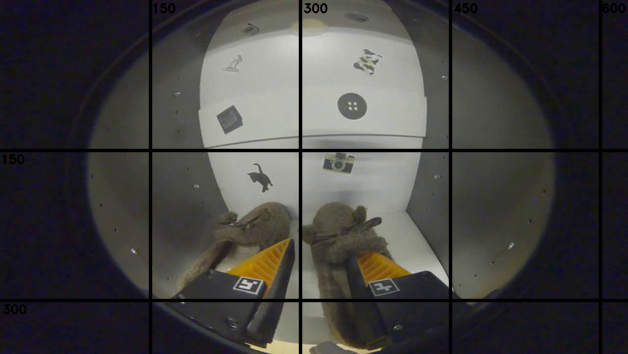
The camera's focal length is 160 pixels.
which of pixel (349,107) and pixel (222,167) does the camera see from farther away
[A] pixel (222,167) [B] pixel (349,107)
A
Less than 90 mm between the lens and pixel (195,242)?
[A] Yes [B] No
B
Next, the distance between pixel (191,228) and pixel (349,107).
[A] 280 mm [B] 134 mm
A
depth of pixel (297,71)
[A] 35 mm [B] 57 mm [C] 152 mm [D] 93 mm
C
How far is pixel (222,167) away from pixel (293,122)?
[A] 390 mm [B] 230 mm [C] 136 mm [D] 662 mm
C
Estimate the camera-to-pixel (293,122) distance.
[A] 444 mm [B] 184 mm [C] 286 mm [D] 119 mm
B
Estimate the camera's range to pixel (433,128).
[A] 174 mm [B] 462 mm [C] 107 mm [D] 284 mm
A
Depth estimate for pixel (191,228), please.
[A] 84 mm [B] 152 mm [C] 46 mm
B
